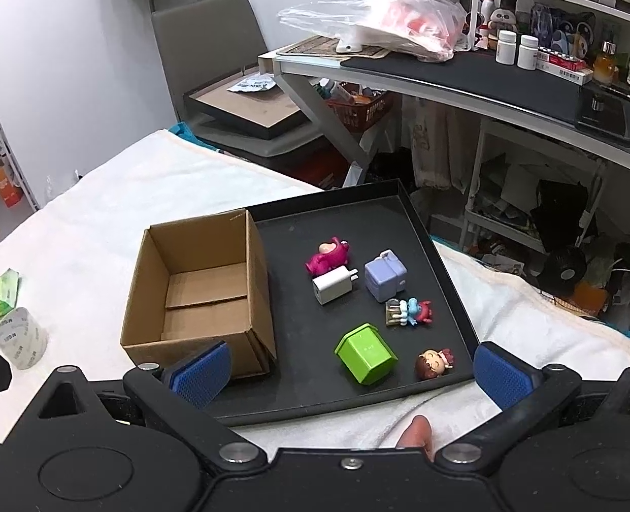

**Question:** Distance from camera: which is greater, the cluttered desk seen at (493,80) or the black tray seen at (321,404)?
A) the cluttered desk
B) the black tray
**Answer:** A) the cluttered desk

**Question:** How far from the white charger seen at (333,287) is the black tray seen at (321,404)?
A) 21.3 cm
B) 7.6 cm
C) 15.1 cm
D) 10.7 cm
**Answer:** C) 15.1 cm

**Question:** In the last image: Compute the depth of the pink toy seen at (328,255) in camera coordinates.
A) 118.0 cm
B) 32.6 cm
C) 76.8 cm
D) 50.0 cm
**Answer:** D) 50.0 cm

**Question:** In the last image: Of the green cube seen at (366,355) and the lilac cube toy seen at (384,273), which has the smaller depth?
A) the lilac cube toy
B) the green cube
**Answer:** B) the green cube

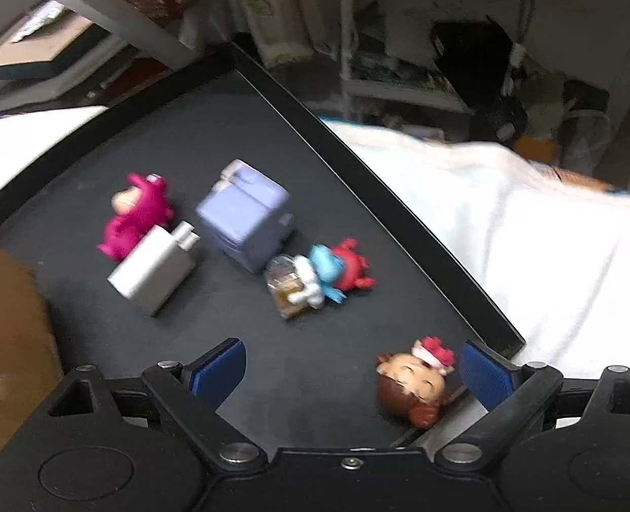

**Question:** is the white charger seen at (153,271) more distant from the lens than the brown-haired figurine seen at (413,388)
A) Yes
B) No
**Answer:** A) Yes

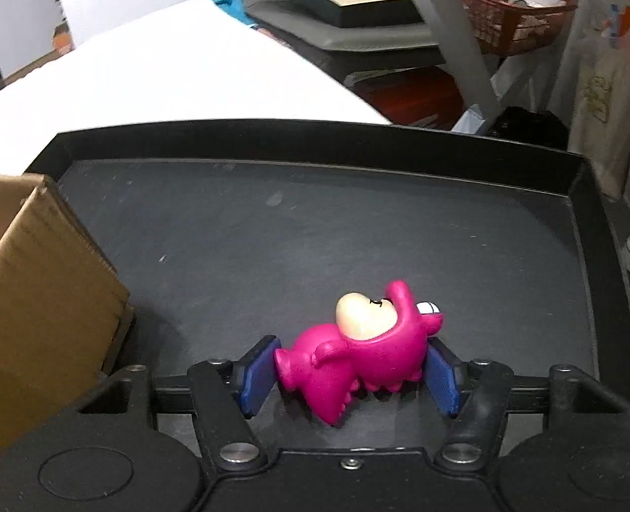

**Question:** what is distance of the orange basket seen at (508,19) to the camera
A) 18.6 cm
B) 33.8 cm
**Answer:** B) 33.8 cm

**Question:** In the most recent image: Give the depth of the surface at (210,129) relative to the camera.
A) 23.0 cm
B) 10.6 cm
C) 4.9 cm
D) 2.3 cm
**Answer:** A) 23.0 cm

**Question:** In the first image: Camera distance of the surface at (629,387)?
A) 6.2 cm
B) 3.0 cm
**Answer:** A) 6.2 cm

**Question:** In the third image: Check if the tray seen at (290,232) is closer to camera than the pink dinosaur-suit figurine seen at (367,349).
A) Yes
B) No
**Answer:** B) No

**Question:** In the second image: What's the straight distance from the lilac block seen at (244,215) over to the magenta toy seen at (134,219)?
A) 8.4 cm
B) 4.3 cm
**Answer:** A) 8.4 cm

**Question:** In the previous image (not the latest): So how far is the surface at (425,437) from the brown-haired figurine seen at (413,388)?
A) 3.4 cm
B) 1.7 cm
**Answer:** A) 3.4 cm

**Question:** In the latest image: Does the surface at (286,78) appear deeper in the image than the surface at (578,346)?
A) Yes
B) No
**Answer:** A) Yes

